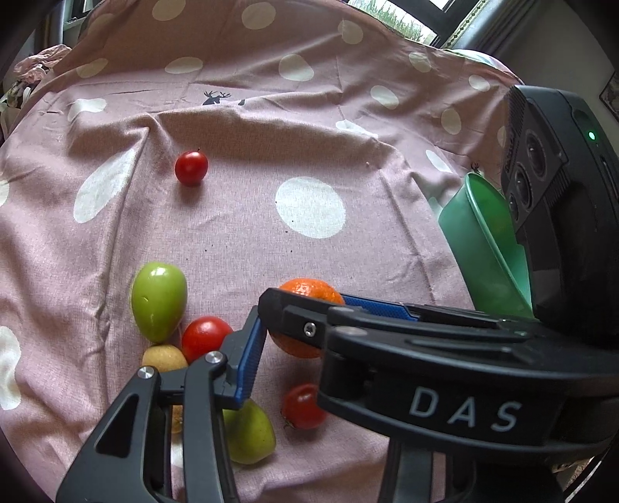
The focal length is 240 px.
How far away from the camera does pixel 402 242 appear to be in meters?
0.209

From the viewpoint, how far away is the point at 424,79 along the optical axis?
0.409 meters

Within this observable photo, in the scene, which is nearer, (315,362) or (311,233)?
(315,362)

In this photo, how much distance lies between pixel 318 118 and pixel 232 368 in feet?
1.019

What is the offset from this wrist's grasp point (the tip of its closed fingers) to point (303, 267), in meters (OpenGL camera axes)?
(-0.005, 0.024, -0.043)

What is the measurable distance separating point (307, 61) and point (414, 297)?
414 mm

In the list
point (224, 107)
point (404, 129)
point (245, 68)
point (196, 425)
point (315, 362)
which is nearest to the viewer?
point (196, 425)

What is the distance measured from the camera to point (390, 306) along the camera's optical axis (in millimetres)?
118

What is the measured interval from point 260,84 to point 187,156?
22.1 centimetres

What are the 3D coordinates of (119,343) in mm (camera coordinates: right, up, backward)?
(-101, -48, -89)

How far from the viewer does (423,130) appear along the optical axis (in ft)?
1.405

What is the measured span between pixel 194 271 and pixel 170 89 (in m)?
0.270

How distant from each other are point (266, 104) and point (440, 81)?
493mm

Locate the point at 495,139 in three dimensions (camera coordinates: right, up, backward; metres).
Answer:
(0.491, 0.304, -0.432)

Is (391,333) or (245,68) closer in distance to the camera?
(391,333)

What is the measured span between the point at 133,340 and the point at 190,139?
0.562 feet

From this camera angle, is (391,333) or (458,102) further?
(458,102)

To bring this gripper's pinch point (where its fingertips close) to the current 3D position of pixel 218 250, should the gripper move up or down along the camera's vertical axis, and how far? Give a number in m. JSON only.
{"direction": "up", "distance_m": 0.037}

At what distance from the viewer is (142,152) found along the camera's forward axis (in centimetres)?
13.8

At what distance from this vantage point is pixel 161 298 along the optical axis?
0.324 feet

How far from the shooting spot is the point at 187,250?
146 mm

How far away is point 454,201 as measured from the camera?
217 millimetres

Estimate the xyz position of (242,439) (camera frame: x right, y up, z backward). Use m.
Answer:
(-0.030, -0.081, -0.077)

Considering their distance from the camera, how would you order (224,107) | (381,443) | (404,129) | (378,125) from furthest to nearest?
(404,129) > (378,125) > (224,107) > (381,443)

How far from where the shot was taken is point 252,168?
0.667 feet

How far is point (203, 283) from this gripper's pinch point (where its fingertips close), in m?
0.071

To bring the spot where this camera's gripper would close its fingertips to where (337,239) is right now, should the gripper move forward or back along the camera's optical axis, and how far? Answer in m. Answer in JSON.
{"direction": "forward", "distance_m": 0.067}
